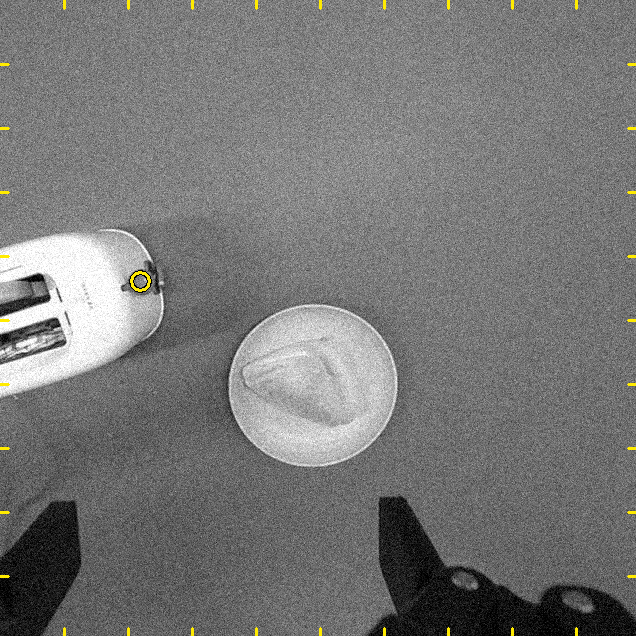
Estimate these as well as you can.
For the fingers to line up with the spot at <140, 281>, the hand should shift 10.5 centimetres to the left.
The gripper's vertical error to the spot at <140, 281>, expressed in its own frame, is 4.7 centimetres up.
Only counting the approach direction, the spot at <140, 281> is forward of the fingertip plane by 31.7 centimetres.
